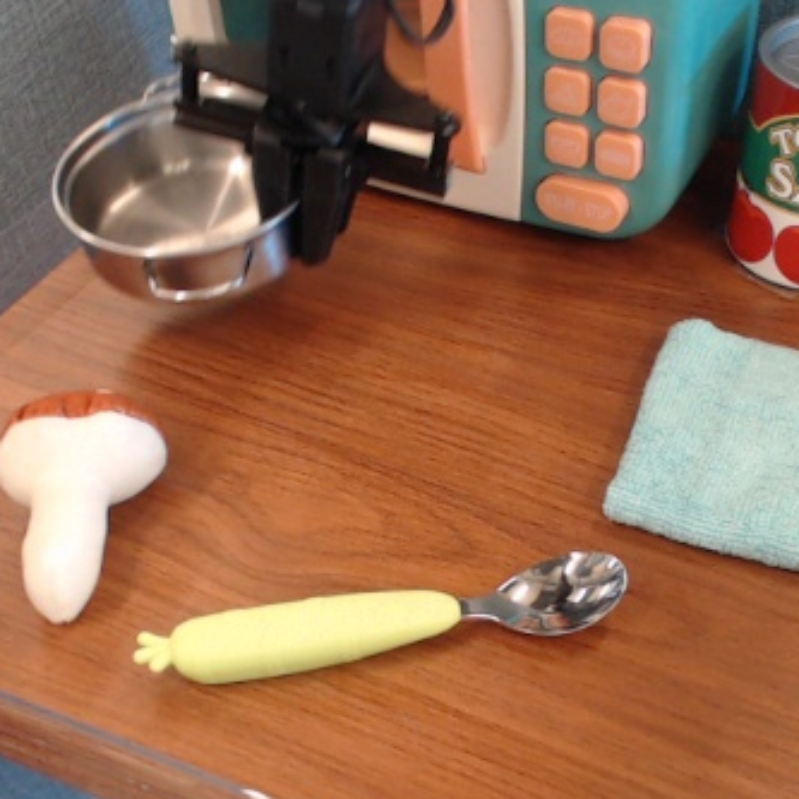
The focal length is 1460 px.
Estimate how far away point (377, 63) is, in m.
0.51
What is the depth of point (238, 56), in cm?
50.3
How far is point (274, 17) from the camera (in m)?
0.47
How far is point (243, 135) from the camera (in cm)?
51.4
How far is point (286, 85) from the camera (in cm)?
48.8
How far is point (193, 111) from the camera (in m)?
0.51
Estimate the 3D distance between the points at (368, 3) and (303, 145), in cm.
5.6
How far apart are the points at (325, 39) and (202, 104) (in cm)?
6.2
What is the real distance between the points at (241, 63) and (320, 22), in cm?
4.4
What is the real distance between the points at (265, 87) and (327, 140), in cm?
2.9
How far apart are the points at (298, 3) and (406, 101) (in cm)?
5.1
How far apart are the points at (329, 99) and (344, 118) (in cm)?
0.8
